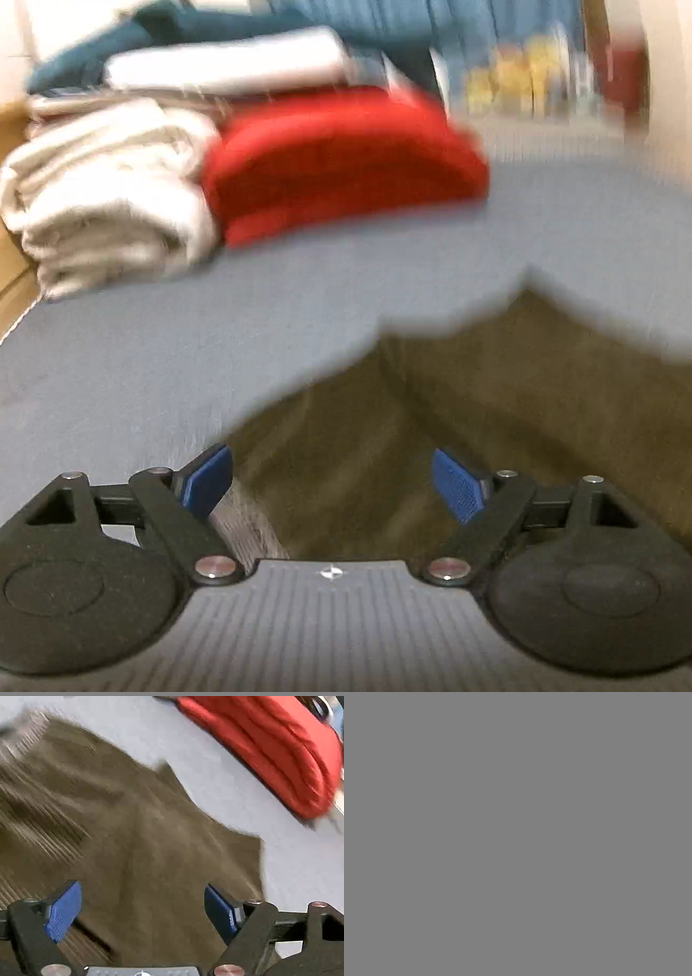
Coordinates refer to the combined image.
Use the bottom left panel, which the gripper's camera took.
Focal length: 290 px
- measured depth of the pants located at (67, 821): 33.8 cm.
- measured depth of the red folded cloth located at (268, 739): 80.2 cm.
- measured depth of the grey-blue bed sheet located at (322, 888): 60.9 cm.
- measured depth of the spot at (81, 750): 43.3 cm.
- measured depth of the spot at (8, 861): 26.1 cm.
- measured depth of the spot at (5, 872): 25.1 cm.
